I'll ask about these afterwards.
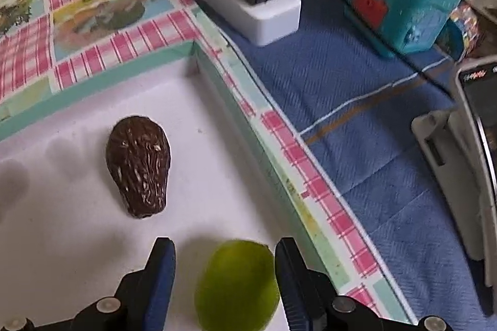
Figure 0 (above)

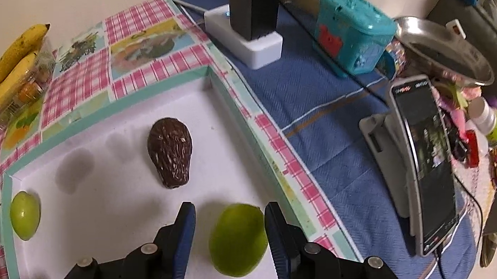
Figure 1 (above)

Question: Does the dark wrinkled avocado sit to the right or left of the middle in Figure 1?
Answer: Left

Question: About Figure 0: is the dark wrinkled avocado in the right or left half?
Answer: Left

